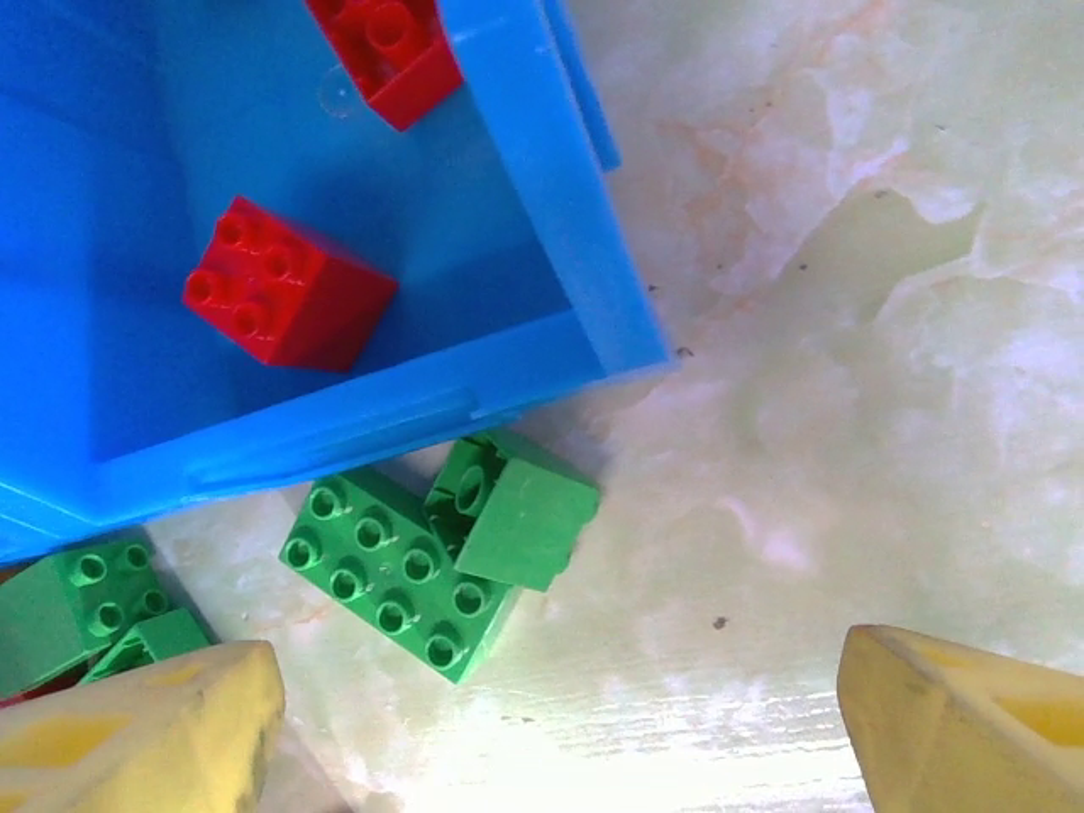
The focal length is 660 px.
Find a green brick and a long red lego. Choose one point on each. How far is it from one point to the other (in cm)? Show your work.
Green brick: at (363, 542), depth ≈ 17.6 cm
Long red lego: at (298, 304), depth ≈ 16.1 cm
Difference in the image plane ≈ 6.2 cm
Depth difference = 17.6 - 16.1 = 1.5 cm
Straight-line distance = sqrt(difference in the image plane^2 + depth difference^2) = sqrt(6.2^2 + 1.5^2) = 6.4 cm
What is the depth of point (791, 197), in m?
0.170
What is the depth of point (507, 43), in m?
0.075
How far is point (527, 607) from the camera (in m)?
0.187
